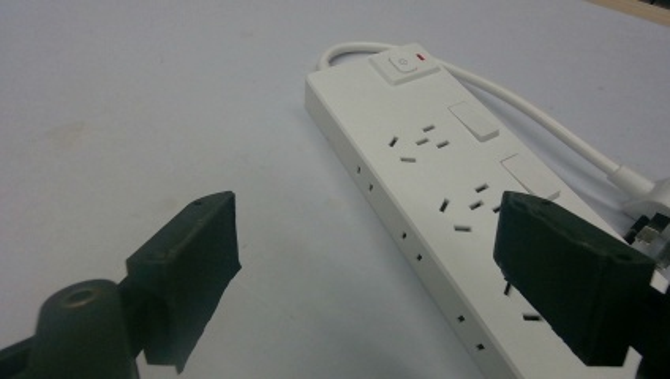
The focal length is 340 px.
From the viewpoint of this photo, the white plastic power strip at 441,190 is 16.8 centimeters away.
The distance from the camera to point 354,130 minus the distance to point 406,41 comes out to -8.6 centimeters.
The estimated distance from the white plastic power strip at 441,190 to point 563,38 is 22.2 centimeters.
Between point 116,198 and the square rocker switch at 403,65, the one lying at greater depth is the square rocker switch at 403,65.
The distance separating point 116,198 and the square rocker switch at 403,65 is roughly 18.3 centimeters.
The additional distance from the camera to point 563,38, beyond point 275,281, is 12.1 centimeters.
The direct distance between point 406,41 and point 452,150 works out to 13.3 centimeters.
